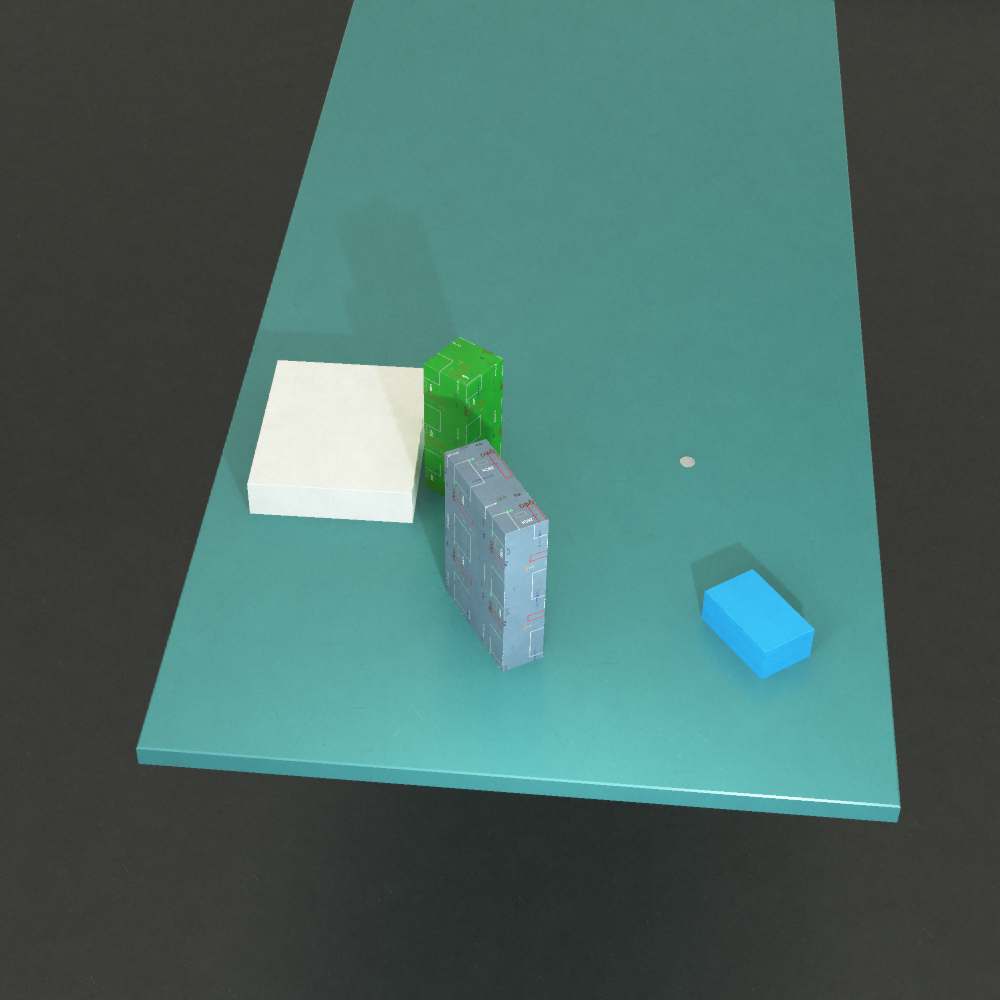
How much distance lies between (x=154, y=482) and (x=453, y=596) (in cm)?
166.1

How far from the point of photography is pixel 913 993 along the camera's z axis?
120.64 inches

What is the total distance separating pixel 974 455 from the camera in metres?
4.017

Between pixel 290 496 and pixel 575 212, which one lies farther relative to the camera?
pixel 575 212

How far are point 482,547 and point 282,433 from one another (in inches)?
16.79

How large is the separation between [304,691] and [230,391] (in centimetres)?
193.4

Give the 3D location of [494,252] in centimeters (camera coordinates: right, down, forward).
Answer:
(-0.8, -37.3, 294.1)

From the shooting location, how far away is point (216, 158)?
4795mm

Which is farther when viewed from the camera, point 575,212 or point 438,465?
point 575,212

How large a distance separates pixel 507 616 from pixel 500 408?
0.336m

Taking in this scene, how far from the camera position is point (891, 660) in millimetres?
3589

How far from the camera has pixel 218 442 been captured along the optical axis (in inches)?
157.92

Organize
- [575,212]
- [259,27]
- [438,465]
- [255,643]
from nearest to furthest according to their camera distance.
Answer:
[255,643] → [438,465] → [575,212] → [259,27]

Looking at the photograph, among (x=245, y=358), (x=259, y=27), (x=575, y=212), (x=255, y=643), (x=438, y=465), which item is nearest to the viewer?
(x=255, y=643)

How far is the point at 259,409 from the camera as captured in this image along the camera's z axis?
266.1 cm

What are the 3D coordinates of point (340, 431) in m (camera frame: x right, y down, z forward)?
(-0.209, -0.090, 2.549)

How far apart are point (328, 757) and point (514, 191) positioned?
3.847ft

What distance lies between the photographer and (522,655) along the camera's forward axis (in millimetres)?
2309

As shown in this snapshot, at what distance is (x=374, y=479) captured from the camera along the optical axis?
2.481m

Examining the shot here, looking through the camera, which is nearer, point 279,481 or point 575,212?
point 279,481

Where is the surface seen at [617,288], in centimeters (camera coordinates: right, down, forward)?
(17.3, -31.2, 287.8)

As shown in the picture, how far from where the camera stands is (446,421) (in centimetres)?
244.7

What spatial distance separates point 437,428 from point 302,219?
669 mm
